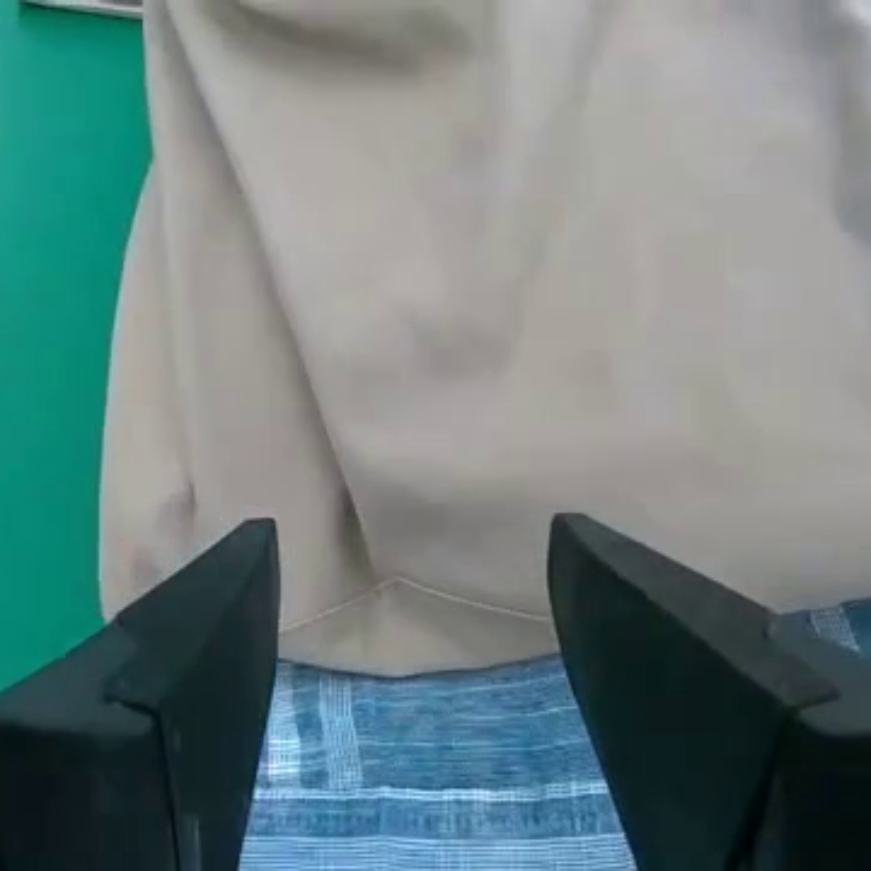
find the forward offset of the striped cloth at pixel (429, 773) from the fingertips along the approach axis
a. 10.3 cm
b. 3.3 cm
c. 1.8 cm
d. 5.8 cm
d
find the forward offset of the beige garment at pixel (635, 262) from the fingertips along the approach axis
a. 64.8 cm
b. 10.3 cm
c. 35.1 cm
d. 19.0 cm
b
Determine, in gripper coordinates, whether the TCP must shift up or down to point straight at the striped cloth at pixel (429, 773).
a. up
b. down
b
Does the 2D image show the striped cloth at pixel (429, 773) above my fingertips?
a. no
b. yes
a
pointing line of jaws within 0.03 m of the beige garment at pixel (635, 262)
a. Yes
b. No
b
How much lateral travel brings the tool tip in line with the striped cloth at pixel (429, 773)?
1.3 cm to the right
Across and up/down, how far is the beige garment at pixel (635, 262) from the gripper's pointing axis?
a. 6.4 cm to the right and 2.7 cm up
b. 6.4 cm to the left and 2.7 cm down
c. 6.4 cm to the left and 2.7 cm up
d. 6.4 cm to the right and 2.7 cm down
a
